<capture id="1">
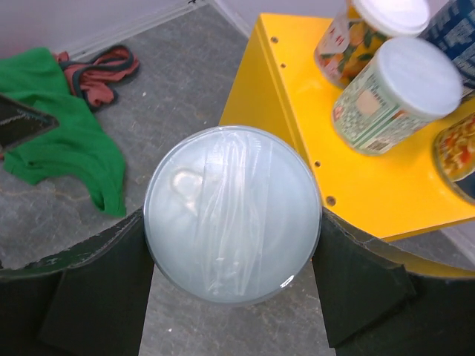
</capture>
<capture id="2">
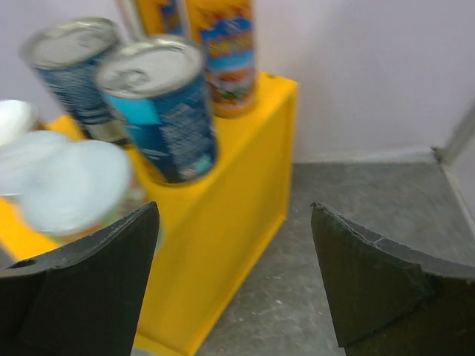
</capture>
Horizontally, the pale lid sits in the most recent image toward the left.
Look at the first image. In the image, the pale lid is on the right.
